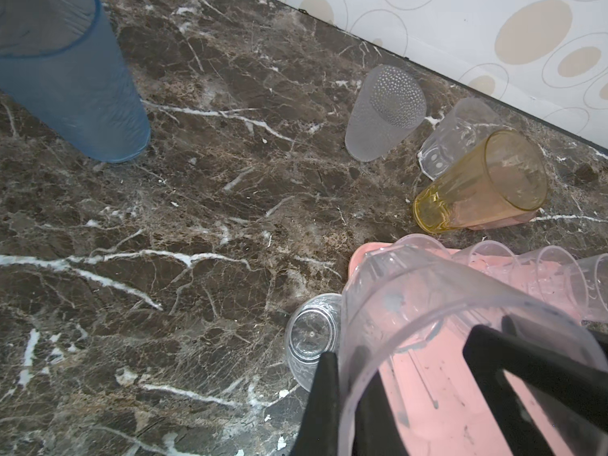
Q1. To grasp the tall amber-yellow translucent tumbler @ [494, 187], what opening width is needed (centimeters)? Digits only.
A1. 7.4

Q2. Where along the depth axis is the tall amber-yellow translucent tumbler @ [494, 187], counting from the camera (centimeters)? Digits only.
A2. 25.2

